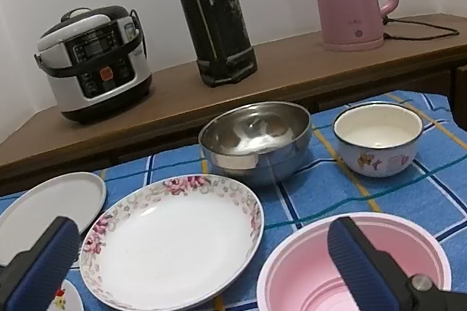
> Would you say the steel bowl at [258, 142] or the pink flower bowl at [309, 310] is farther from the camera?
The steel bowl.
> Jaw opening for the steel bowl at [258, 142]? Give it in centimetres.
Just about 11.3 cm.
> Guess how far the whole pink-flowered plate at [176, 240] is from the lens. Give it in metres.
That's 0.284 m.
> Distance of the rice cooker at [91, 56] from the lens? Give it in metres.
About 0.505 m.
